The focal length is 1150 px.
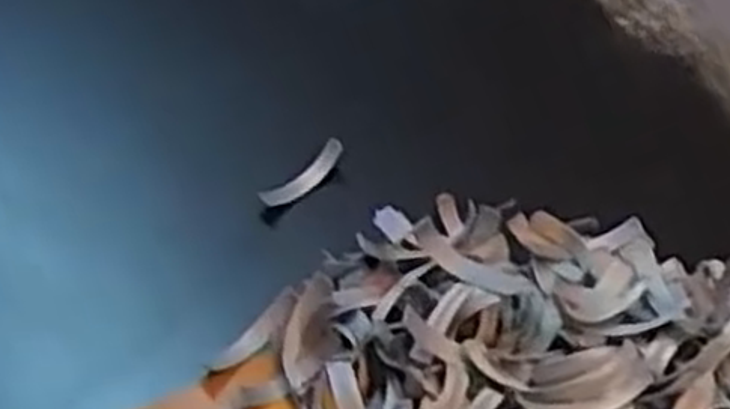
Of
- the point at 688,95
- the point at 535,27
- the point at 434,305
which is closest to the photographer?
the point at 434,305

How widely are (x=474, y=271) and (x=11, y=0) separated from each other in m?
0.492

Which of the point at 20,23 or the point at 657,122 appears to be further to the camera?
the point at 20,23

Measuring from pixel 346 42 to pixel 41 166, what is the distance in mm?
254

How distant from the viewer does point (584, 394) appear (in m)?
0.409

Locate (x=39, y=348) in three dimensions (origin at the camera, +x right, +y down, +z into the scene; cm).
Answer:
(-25.9, 11.5, 90.5)

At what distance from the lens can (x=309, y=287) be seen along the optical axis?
0.475 meters

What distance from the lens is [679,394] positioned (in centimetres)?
40.7

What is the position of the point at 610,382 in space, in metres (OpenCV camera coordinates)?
(0.086, 0.063, 0.409)

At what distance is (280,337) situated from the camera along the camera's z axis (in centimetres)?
46.8

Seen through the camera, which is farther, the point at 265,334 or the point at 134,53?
the point at 134,53

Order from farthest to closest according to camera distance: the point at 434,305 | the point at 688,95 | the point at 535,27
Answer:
the point at 535,27, the point at 688,95, the point at 434,305

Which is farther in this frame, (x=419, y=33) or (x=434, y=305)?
(x=419, y=33)

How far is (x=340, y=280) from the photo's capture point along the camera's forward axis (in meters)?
0.485

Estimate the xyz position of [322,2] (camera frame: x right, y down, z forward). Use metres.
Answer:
(-0.030, -0.143, 0.808)

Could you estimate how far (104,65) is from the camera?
82.9 cm

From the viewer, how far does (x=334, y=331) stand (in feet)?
1.535

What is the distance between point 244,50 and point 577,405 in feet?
1.637

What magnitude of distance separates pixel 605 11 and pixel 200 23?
289mm

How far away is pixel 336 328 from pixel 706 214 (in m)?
0.255

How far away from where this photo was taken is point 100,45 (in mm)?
822

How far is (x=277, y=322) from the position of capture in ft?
1.546

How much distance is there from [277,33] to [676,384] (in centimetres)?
49.4
